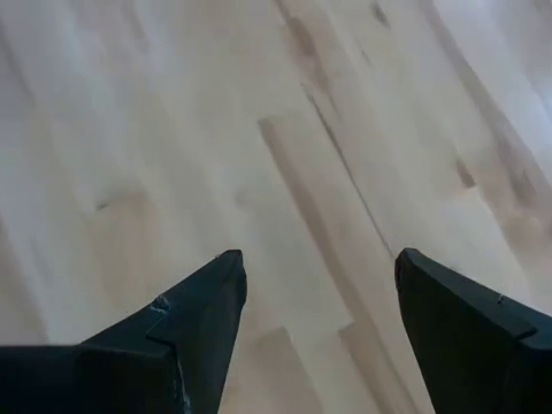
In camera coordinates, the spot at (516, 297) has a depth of 10.5in.
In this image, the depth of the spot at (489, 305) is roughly 2.8in.
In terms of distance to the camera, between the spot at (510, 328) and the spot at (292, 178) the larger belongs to the spot at (292, 178).
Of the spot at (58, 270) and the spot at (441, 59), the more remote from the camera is the spot at (441, 59).
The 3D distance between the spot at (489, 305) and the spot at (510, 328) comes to 0.3in.
